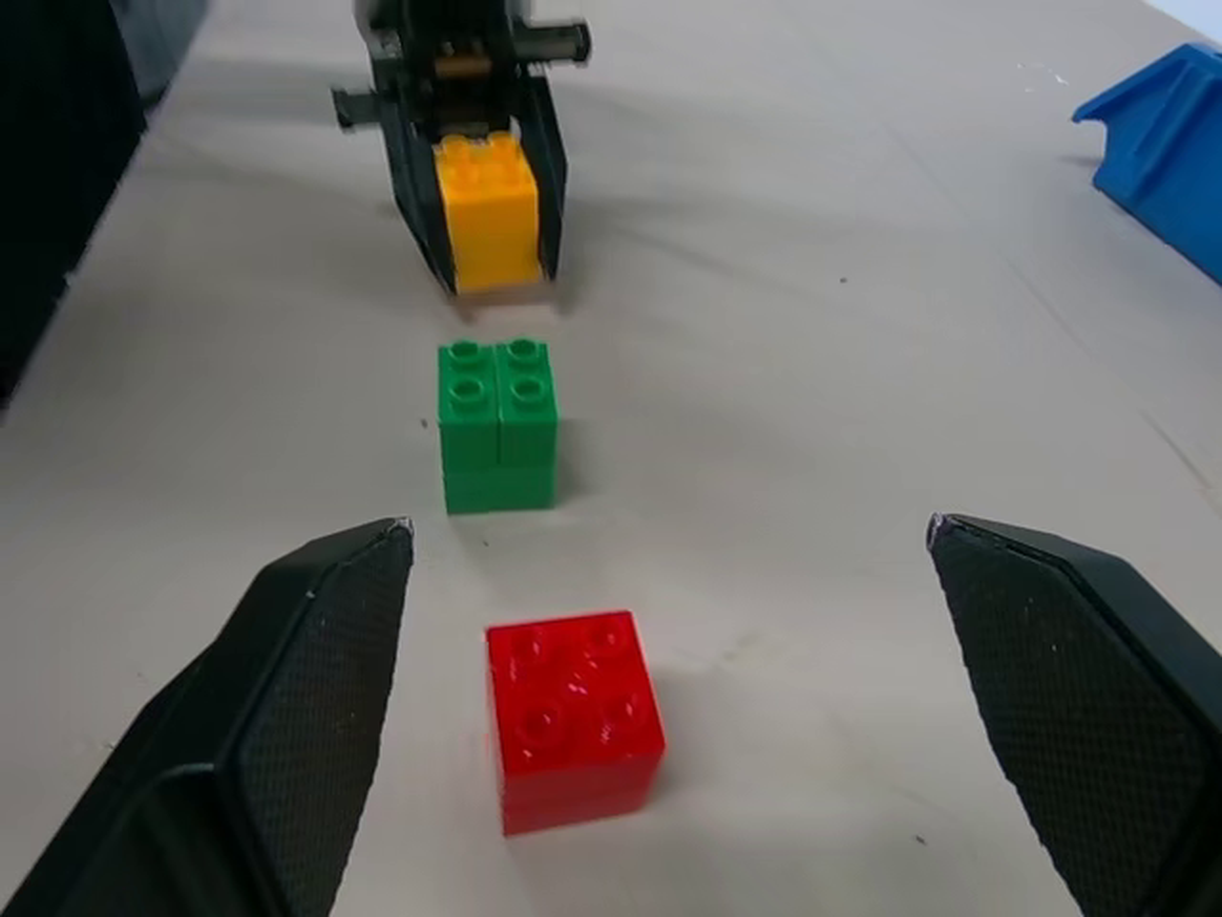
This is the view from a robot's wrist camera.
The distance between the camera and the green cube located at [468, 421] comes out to 8in.
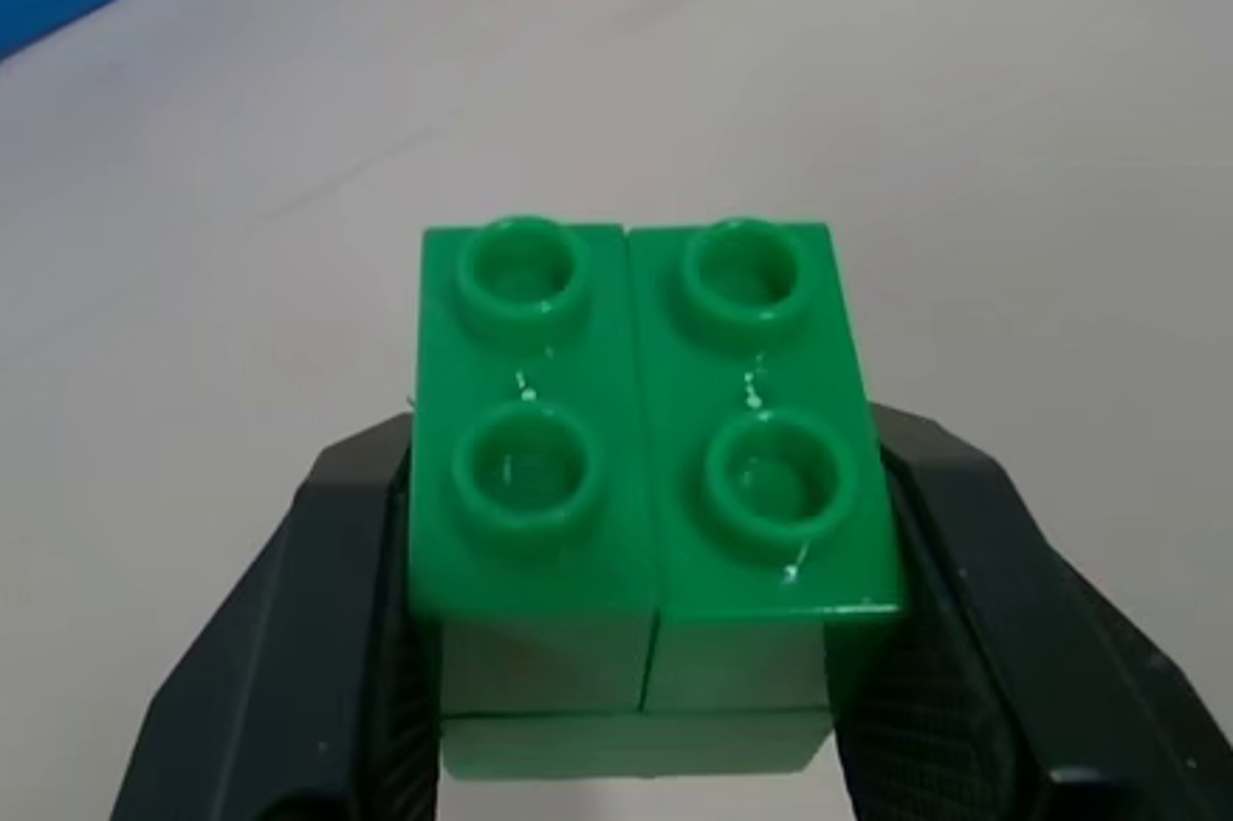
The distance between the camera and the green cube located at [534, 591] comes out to 3in.
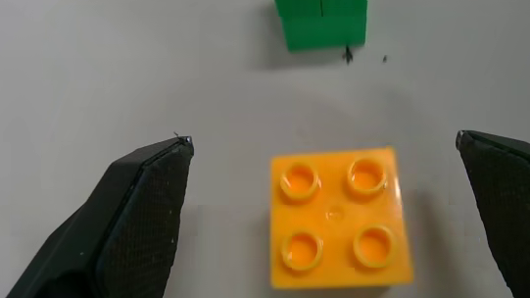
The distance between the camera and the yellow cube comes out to 4in.
